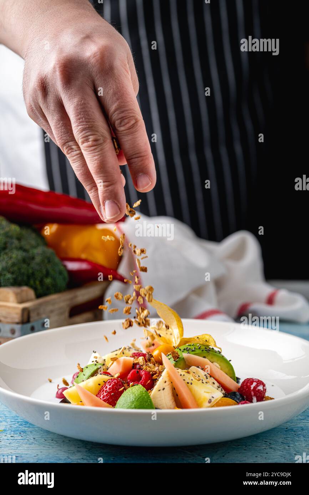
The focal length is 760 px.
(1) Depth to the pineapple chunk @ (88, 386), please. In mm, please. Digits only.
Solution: 574
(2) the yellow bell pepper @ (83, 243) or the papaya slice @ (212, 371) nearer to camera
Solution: papaya slice
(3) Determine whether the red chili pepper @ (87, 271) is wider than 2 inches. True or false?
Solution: false
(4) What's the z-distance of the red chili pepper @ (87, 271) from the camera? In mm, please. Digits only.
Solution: 846
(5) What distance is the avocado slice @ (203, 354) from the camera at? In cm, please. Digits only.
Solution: 60.7
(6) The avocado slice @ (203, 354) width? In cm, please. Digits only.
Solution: 2.5
